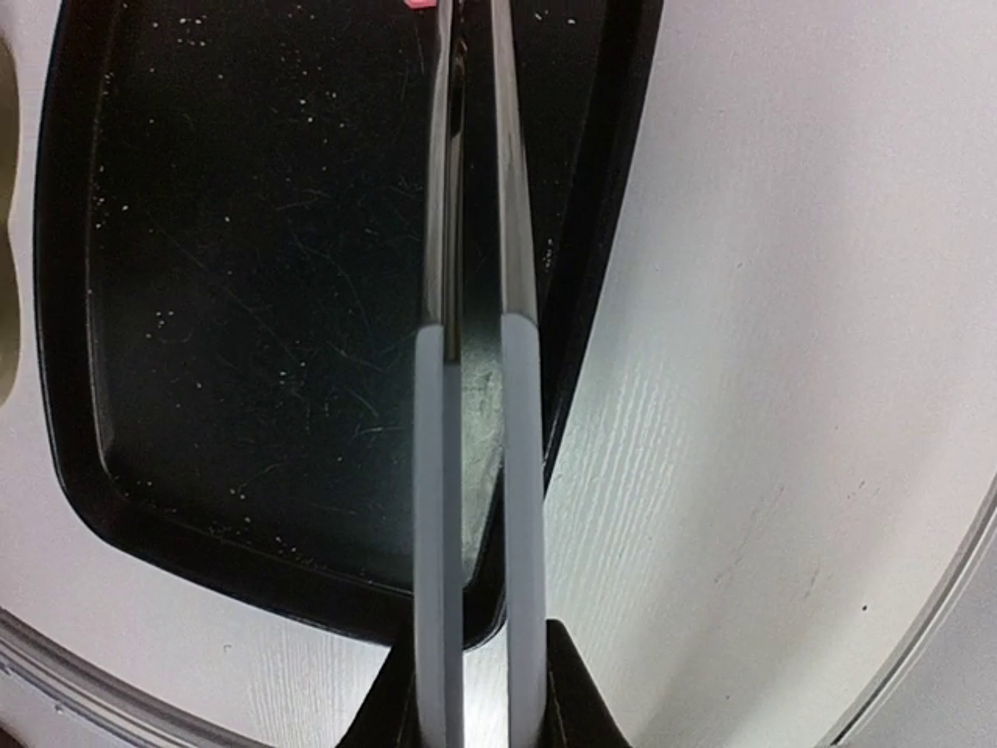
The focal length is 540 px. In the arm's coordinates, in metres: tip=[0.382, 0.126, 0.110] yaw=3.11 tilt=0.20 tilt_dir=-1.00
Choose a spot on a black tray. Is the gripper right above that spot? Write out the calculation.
Black tray: at (234, 147)
Going straight down, the gripper lands at: (517, 425)
Offset right in the picture ≈ -0.108 m
Offset up in the picture ≈ 0.110 m
Picture right, in the arm's axes = (cos(yaw), sin(yaw)) = (cos(3.11), sin(3.11)) = (-1.000, 0.032)
Picture up, in the arm's axes = (-sin(yaw), cos(yaw)) = (-0.032, -1.000)
Move = offset right × picture right + offset up × picture up = -0.108 × (-1.000, 0.032) + 0.110 × (-0.032, -1.000) = (0.104, -0.113) m
Target = tip + move = (0.382, 0.126) + (0.104, -0.113) = (0.486, 0.013) m
Length of the move = √(0.104² + (-0.113)²) = 0.154 m
Lined up (within 0.02 m)? 0.154 ≥ 0.02, so no
